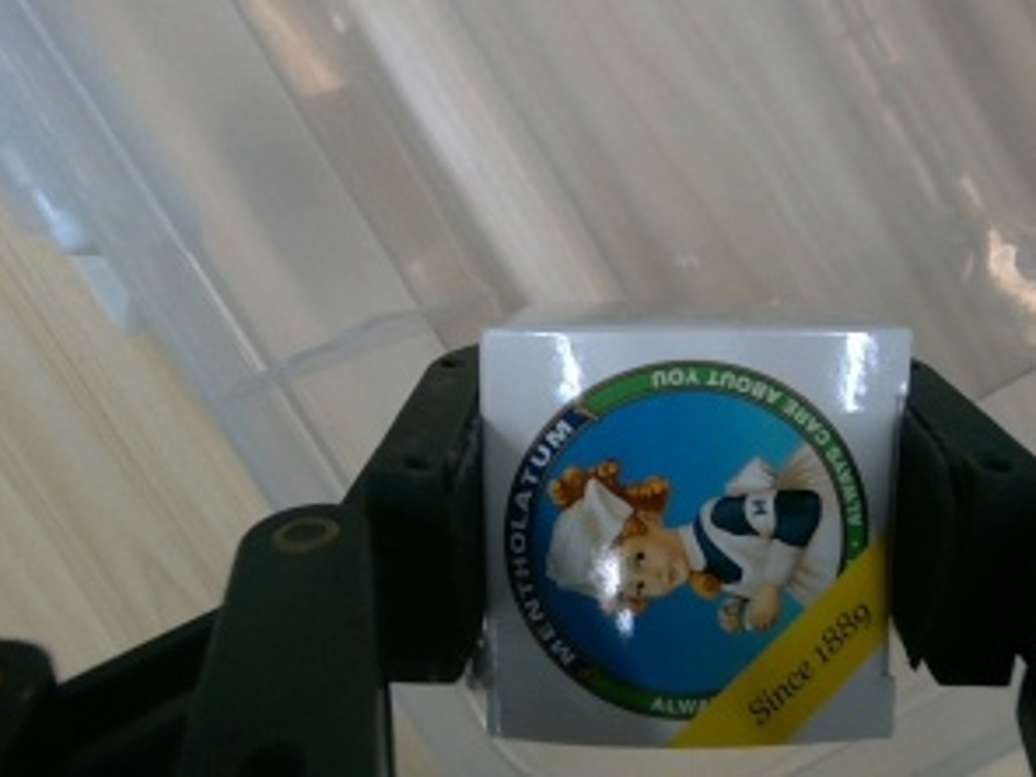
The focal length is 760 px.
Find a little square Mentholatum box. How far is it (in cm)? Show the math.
Pixel: (694, 432)
Opposite edges: (489, 525), (888, 529)
Apparent size = √((888 − 489)² + (529 − 525)²) = 399 px
Real size ≈ 4.4 cm
Distance from the camera = focal length × real size / apparent size = 760 × 4.4 / 399 = 8.4 cm
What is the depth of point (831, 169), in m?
0.20
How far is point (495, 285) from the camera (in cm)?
20.4
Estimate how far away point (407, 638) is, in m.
0.08
